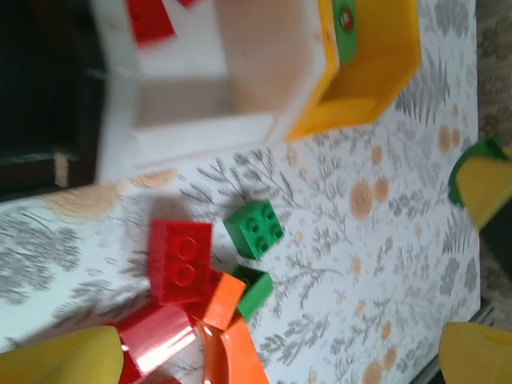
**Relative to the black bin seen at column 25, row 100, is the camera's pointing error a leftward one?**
No

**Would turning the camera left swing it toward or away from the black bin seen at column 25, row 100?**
Toward

